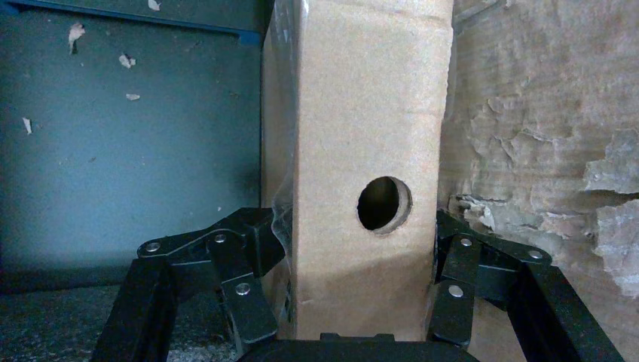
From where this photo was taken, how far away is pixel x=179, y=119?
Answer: 0.258 m
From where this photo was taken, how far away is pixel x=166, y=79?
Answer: 0.251 m
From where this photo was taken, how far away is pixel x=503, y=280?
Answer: 0.106 m
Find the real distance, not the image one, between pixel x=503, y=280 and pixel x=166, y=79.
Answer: 0.255 m
